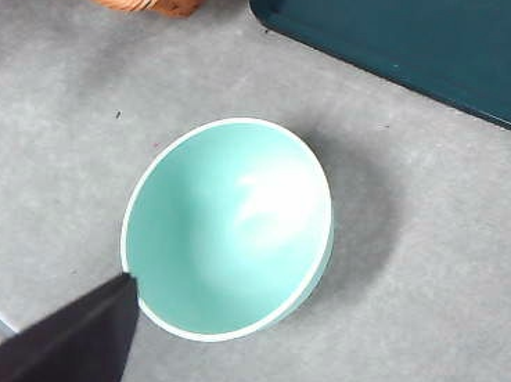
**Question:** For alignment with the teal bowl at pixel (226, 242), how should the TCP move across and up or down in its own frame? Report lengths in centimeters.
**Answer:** 6.7 cm left and 12.7 cm down.

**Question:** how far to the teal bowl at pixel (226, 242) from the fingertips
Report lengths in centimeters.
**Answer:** Roughly 27.4 cm.

